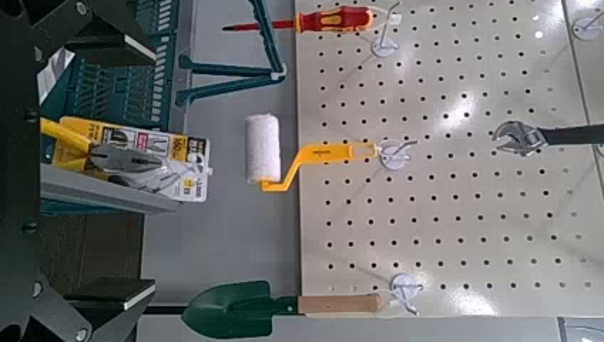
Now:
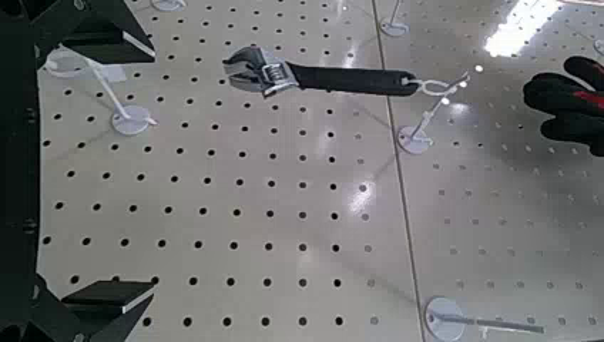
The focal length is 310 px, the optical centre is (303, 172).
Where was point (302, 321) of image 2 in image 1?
[536, 284]
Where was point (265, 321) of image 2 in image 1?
[512, 284]
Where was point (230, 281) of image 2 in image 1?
[485, 261]
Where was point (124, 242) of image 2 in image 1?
[414, 241]
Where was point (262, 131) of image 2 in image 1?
[485, 155]
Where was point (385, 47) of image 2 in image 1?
[580, 55]
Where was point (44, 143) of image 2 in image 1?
[345, 181]
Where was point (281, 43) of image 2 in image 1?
[483, 70]
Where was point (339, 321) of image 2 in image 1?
[561, 284]
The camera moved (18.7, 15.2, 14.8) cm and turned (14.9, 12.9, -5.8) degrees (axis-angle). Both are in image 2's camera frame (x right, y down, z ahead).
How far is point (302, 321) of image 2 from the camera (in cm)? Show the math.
Match in image 1: (536, 284)
Lens distortion: small
Corrected for the turn = (536, 284) rotated by (-14.9, -12.9, 5.8) degrees = (449, 385)
Disparity in x = 449 - 302 = 147 px
Pixels from centre = 449 - 303 = 146 px
Depth = (focal length × move right - pixels from centre × move ahead) / disparity = (310 × 18.7 - 146 × 14.8) / 147 = (5797 - 2160.8) / 147 = 3636.2 / 147 = 24.7 cm
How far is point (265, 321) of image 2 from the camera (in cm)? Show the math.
Match in image 1: (512, 284)
Lens distortion: small
Corrected for the turn = (512, 284) rotated by (-14.9, -12.9, 5.8) degrees = (427, 385)
Disparity in x = 427 - 265 = 162 px
Pixels from centre = 427 - 303 = 124 px
Depth = (focal length × move right - pixels from centre × move ahead) / disparity = (310 × 18.7 - 124 × 14.8) / 162 = (5797 - 1835.2) / 162 = 3961.8 / 162 = 24.5 cm
